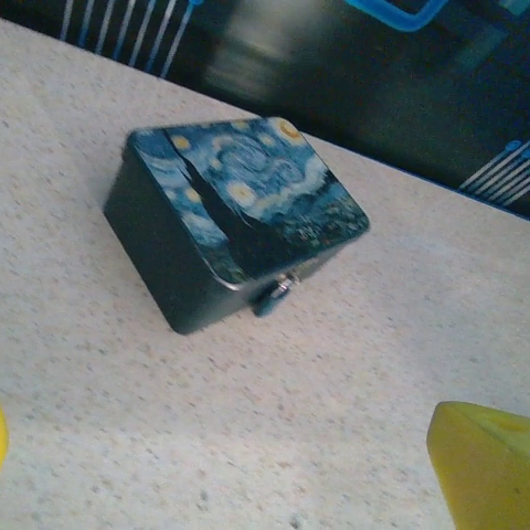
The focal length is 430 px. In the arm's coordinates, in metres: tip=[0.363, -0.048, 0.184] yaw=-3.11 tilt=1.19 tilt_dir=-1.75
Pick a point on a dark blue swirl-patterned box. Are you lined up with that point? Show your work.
Dark blue swirl-patterned box: pixel (225, 212)
Going straight down, the gripper lands at: (63, 519)
Error right in the image ≈ 0.053 m
Error up in the image ≈ 0.169 m
Image right, in the arm's axes = (cos(yaw), sin(yaw)) = (cos(-3.11), sin(-3.11)) = (-1.000, -0.032)
Image up, in the arm's axes = (-sin(yaw), cos(yaw)) = (0.032, -1.000)
Move = error right × image right + error up × image up = 0.053 × (-1.000, -0.032) + 0.169 × (0.032, -1.000) = (-0.048, -0.171) m
New position = tip + move = (0.363, -0.048) + (-0.048, -0.171) = (0.315, -0.219) m
Length of the move = √((-0.048)² + (-0.171)²) = 0.178 m
Lined up (within 0.02 m)? 0.178 ≥ 0.02, so no
